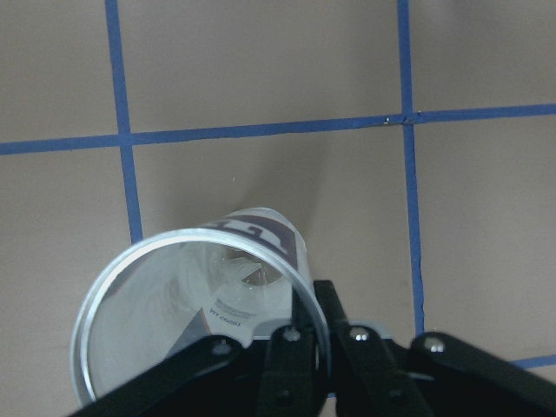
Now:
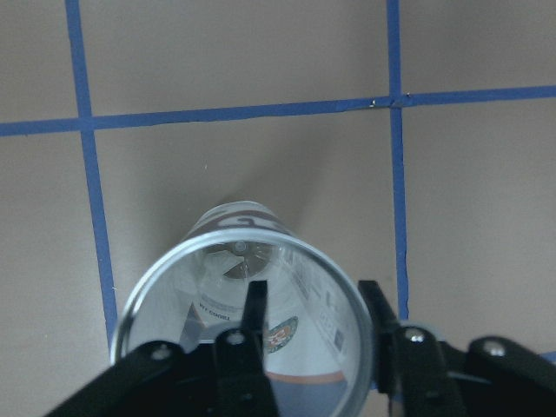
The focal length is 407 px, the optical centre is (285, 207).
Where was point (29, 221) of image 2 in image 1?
[71, 230]
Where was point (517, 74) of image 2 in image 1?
[520, 92]
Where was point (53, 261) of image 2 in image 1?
[92, 267]
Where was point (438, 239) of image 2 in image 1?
[449, 246]
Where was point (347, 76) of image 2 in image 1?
[363, 96]
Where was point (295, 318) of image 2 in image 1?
hidden
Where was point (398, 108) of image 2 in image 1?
[410, 124]
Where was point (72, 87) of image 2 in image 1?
[113, 107]
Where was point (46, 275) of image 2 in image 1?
[85, 280]
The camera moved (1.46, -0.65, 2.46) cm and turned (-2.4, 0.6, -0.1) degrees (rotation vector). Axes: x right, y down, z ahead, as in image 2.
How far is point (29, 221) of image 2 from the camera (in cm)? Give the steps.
In image 1: (71, 230)
Lens distortion: small
With the camera's turn undone = (71, 230) rotated by (2.4, -0.6, 0.1) degrees = (66, 213)
Parallax in x = 66 - 29 = 37 px
Pixels from centre = 66 - 285 = -219 px
Depth = (focal length * move right - pixels from centre * move ahead) / parallax = (407 * 1.46 - (-219) * 2.46) / 37 = (594.22 - (-538.74)) / 37 = 1132.96 / 37 = 30.6 cm
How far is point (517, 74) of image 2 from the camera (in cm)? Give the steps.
In image 1: (520, 92)
Lens distortion: small
With the camera's turn undone = (520, 92) rotated by (2.4, -0.6, 0.1) degrees = (518, 75)
Parallax in x = 518 - 517 = 1 px, too small to triangulate
Estimated depth ~ 33.8 cm
